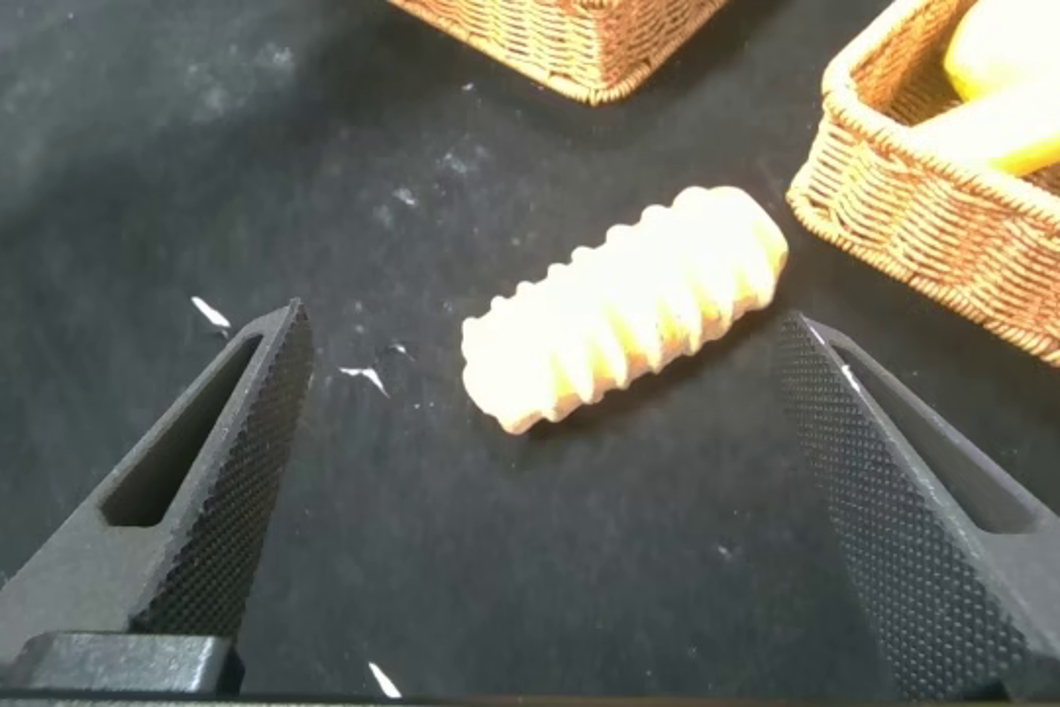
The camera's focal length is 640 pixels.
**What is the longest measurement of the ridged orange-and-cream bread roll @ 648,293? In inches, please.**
Roughly 5.7in.

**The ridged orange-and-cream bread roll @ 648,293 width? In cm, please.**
6.2cm wide.

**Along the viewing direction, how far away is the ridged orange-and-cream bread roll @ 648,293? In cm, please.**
Approximately 25.6cm.

